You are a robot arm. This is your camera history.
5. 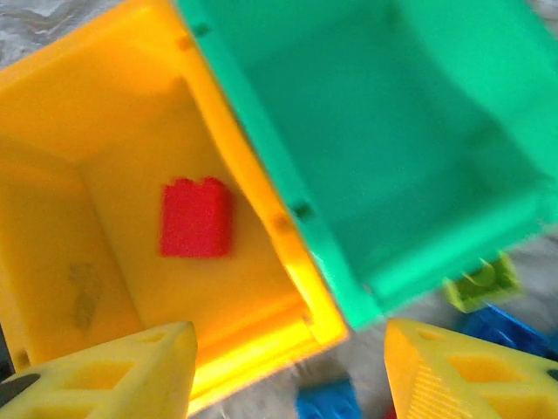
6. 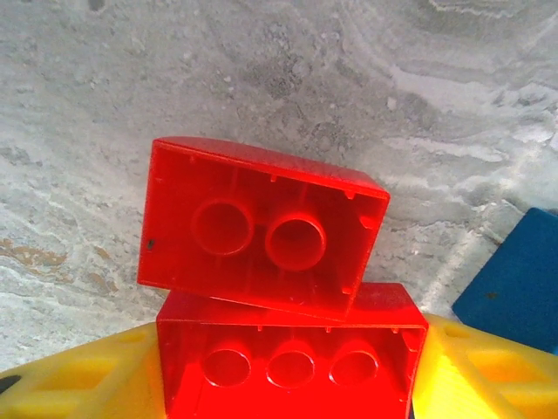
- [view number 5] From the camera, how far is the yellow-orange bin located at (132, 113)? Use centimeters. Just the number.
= 21
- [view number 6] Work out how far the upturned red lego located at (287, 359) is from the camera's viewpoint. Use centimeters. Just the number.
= 9
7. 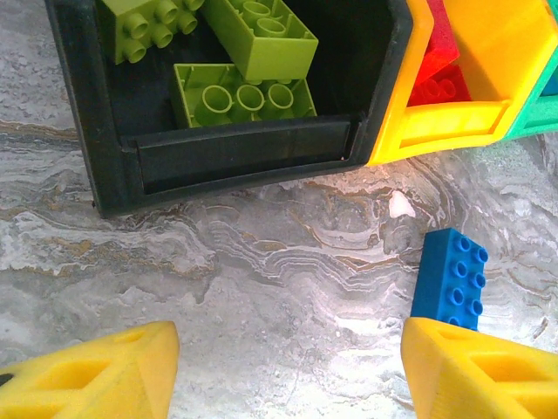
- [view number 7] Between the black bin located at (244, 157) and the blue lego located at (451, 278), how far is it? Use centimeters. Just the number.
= 14
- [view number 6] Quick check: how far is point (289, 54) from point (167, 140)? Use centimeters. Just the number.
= 4
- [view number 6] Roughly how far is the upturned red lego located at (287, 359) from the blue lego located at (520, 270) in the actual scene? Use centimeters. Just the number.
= 7
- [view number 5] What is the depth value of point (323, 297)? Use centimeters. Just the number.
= 14
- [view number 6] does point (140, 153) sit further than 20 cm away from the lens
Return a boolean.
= False
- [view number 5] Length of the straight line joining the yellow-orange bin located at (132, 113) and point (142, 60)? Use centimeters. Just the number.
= 4
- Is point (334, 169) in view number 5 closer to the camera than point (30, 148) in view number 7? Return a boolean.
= False
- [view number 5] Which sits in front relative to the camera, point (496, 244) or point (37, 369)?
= point (37, 369)
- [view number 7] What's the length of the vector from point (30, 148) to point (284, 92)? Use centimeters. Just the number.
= 11
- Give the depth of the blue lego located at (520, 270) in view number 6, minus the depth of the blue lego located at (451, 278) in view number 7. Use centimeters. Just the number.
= -10
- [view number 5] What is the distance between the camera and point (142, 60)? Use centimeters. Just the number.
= 18
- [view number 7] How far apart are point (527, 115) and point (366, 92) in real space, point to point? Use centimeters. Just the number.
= 15
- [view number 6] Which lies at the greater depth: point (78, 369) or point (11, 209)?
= point (11, 209)
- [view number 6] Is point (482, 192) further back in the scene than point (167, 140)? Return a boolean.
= True
